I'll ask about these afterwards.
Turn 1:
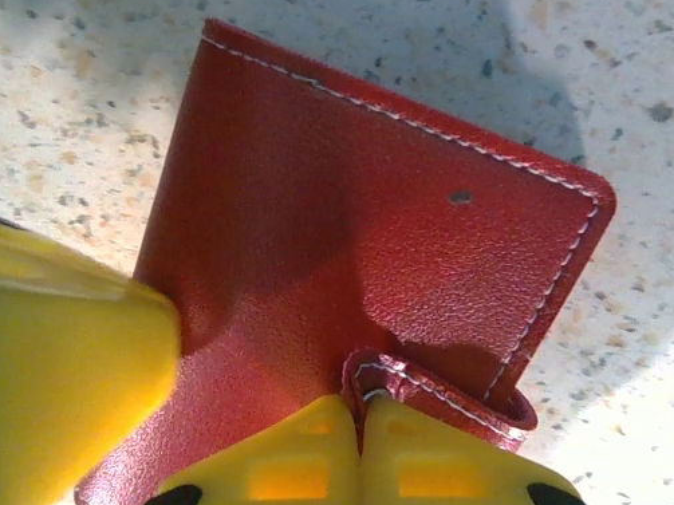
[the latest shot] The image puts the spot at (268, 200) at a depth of nine centimetres.
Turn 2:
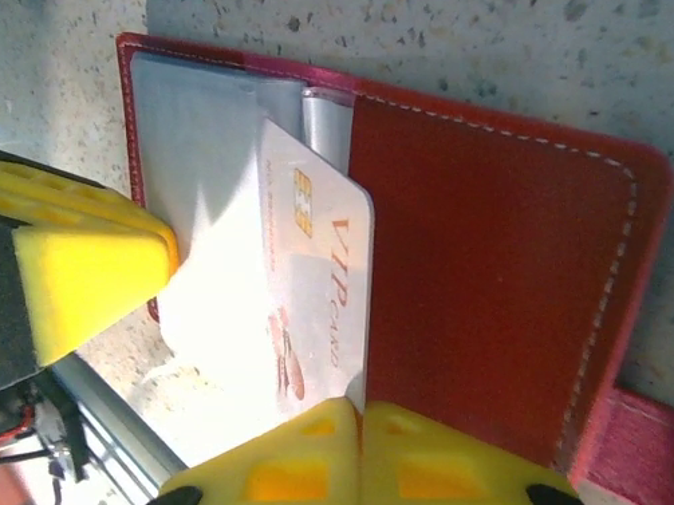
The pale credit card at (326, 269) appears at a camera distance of nine centimetres.
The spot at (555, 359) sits nine centimetres from the camera.
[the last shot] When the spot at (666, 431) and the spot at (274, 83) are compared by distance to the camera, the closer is the spot at (666, 431).
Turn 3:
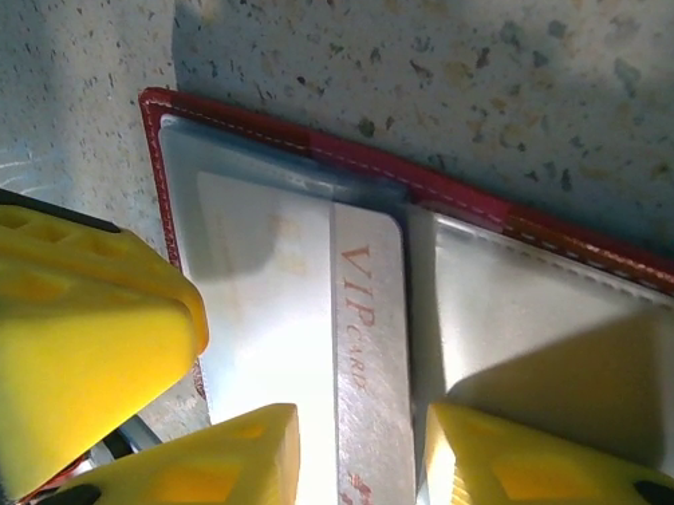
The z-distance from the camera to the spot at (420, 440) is ten centimetres.
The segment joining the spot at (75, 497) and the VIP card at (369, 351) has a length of five centimetres.
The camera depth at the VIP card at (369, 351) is ten centimetres.
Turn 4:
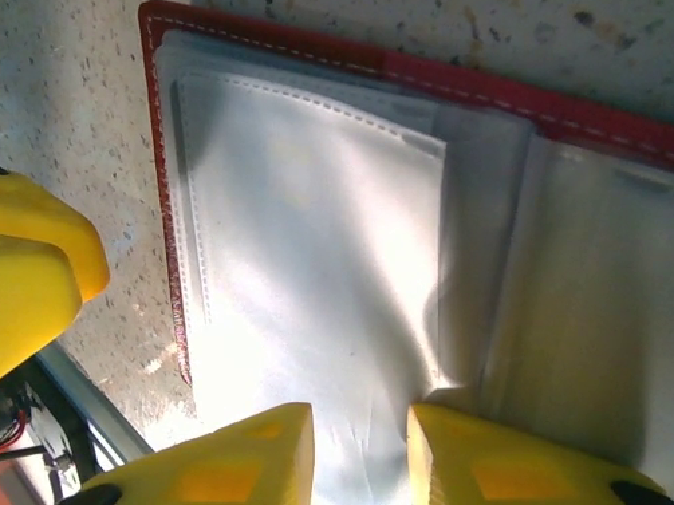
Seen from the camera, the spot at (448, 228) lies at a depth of seven centimetres.
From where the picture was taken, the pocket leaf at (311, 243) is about nine centimetres away.
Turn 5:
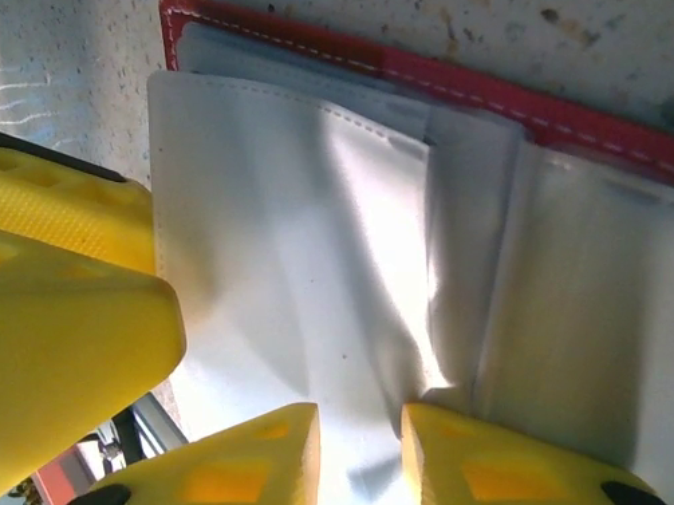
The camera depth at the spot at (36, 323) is seven centimetres.
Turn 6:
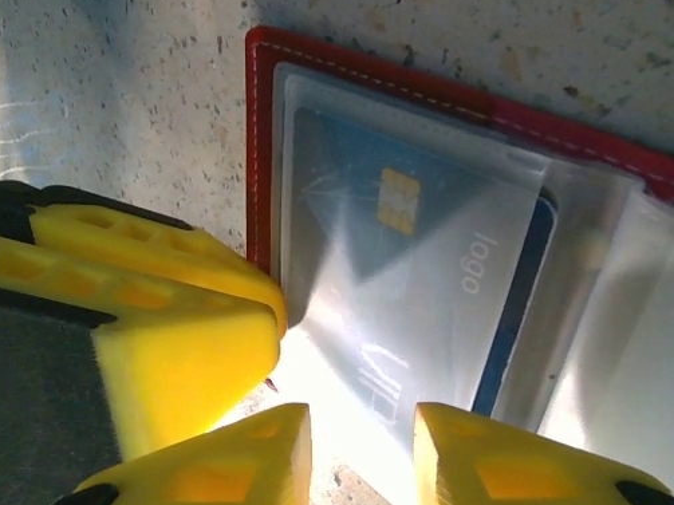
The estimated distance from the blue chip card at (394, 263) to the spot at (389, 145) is two centimetres.
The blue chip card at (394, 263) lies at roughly ten centimetres from the camera.
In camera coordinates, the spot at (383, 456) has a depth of thirteen centimetres.
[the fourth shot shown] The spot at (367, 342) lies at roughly nine centimetres from the camera.
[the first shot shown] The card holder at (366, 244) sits nine centimetres from the camera.
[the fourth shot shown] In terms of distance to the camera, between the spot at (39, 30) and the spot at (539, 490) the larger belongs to the spot at (39, 30).
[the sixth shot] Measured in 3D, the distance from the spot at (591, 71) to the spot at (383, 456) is ten centimetres.
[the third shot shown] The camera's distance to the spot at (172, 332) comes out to eleven centimetres.
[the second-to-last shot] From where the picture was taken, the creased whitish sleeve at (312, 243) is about nine centimetres away.
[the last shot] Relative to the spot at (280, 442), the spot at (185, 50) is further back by seven centimetres.
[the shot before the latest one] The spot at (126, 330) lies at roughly eight centimetres from the camera.
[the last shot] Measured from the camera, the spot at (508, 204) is eight centimetres away.
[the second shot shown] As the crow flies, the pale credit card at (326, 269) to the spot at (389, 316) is two centimetres.
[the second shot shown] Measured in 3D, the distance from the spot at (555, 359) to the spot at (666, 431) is two centimetres.
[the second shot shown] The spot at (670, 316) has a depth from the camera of eight centimetres.
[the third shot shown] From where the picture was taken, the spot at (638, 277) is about six centimetres away.
